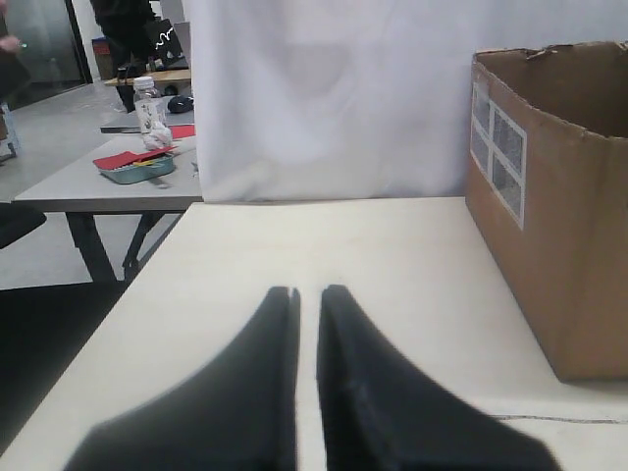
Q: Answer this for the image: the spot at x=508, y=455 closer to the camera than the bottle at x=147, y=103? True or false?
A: True
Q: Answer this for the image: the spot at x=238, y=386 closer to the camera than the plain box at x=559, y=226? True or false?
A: True
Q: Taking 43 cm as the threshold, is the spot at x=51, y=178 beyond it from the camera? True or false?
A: True
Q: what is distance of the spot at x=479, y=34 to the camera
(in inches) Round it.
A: 23 in
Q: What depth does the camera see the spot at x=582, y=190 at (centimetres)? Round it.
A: 31 cm
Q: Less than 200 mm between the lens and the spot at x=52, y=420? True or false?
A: False
